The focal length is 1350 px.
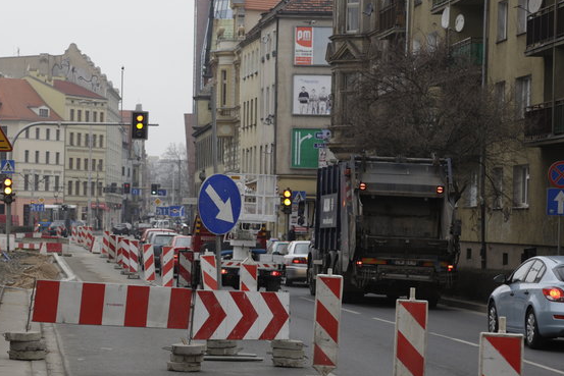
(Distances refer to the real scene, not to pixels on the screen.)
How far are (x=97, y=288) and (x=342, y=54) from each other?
160ft

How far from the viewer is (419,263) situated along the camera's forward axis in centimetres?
2987

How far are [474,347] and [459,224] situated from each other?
10.5m

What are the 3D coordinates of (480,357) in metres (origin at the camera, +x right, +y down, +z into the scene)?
(1.17, 1.00, 8.02)

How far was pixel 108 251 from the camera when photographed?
205 feet

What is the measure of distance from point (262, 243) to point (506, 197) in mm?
8218

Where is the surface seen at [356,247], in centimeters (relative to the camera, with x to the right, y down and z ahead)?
(164, 130, 2988)

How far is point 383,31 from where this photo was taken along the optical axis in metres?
59.2

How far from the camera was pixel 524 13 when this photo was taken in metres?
43.7

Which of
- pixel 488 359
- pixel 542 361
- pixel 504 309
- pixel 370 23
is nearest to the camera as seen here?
pixel 488 359

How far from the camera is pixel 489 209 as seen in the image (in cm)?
4352

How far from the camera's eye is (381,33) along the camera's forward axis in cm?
5933

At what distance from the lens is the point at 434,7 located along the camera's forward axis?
50329 millimetres

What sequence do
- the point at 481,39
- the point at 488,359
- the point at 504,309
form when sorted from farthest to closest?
1. the point at 481,39
2. the point at 504,309
3. the point at 488,359

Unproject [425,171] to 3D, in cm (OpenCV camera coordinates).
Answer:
(322, -36, 3048)

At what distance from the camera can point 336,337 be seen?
13866 mm

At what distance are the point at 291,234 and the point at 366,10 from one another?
11.1 m

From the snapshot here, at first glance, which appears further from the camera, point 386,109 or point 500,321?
point 386,109

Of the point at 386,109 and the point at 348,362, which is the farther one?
the point at 386,109

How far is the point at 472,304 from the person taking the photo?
3170 cm

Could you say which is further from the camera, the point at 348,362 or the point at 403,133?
the point at 403,133

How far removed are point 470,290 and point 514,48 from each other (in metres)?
13.1

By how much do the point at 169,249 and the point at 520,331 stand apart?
47.0 ft
